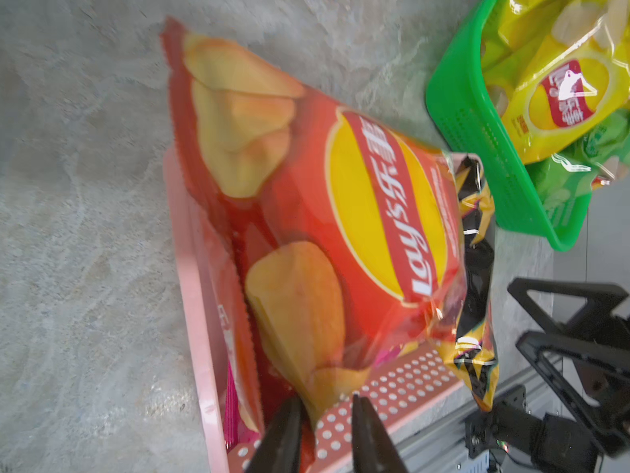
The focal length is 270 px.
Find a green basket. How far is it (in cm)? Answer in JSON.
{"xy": [461, 107], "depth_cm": 33.6}
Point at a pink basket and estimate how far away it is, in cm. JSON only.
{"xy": [412, 380], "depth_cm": 30.8}
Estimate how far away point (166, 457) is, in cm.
23.3
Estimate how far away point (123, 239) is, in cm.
21.3
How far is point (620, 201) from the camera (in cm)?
57.8
